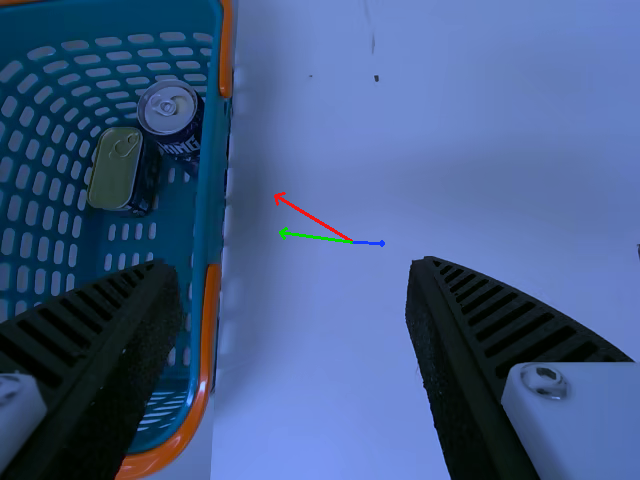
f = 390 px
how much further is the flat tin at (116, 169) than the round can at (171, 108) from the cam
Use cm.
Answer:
11.0
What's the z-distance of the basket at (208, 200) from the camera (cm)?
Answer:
25.5
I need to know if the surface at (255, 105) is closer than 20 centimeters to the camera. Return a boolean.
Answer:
false
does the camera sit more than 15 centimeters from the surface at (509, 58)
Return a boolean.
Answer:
true
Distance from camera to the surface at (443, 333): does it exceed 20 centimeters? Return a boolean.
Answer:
false
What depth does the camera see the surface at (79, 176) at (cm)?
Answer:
45.7
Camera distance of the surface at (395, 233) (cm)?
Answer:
30.4
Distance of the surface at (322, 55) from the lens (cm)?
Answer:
34.9
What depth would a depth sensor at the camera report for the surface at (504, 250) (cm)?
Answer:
29.3
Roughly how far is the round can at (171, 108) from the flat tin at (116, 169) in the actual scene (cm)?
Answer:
15.6
